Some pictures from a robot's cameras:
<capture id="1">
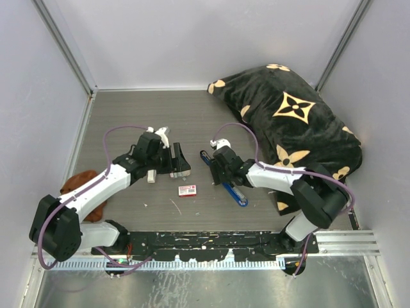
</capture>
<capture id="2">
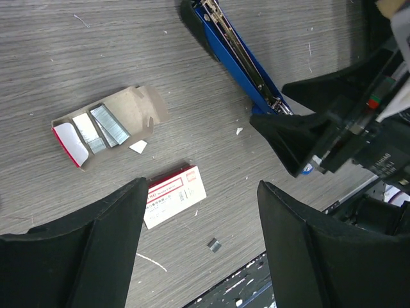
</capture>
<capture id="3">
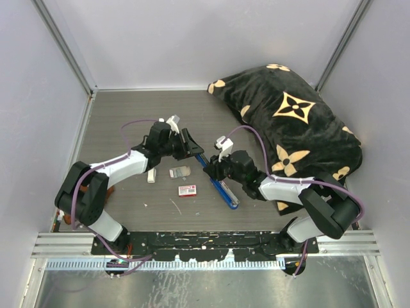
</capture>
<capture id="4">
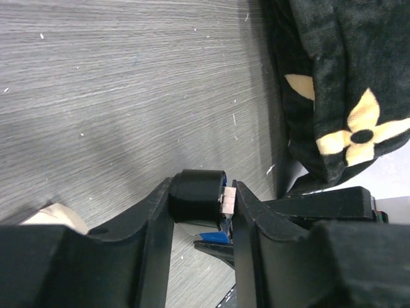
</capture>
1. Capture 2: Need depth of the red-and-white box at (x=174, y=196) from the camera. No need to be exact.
It's 10 inches away.
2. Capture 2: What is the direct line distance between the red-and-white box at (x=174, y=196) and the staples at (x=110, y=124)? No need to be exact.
Straight line: 4 inches.
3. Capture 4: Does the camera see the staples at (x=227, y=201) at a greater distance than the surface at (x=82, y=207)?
no
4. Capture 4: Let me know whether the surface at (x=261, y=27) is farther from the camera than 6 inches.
yes
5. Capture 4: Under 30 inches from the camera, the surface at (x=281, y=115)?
yes
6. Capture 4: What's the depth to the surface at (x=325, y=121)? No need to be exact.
Estimated at 14 inches.
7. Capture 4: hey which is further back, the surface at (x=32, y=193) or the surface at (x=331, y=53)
The surface at (x=331, y=53) is further.
